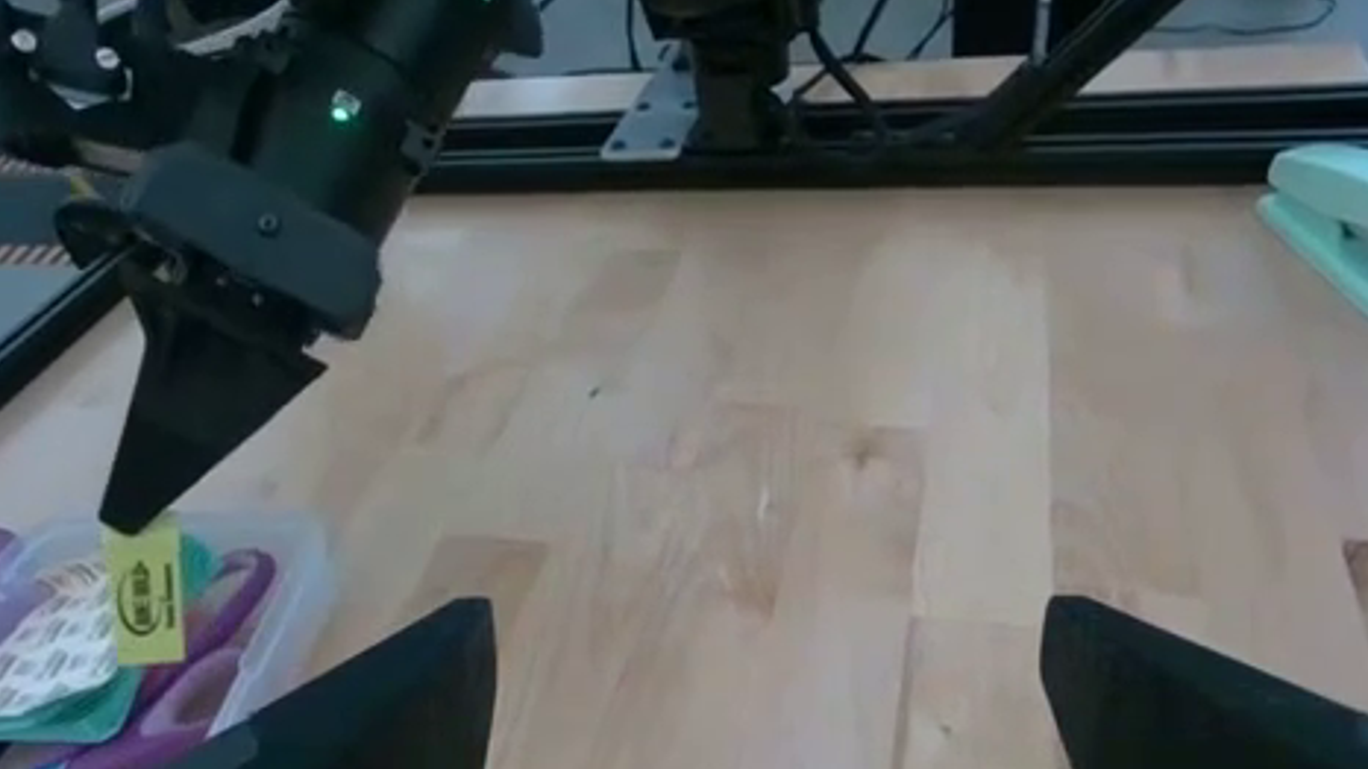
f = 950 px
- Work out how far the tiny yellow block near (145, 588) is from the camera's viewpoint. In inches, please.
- 11.7 in
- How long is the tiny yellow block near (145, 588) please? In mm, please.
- 42 mm
